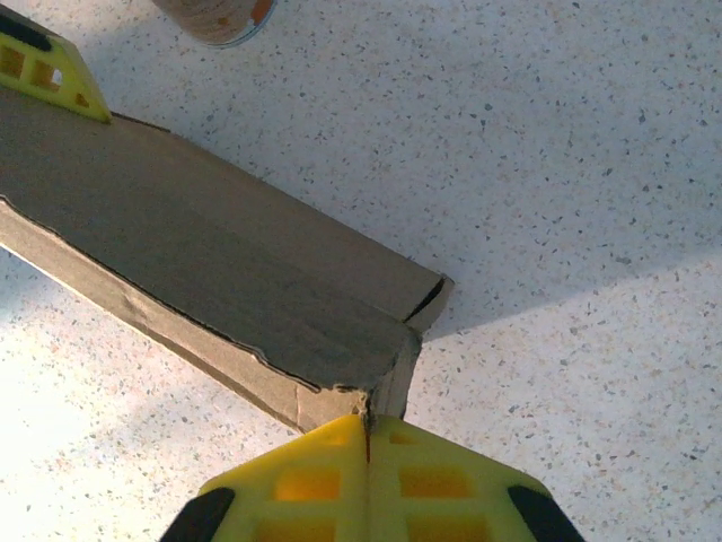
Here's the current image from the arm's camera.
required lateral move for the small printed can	Left.
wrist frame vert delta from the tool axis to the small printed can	Up: 91mm.
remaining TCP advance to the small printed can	228mm.
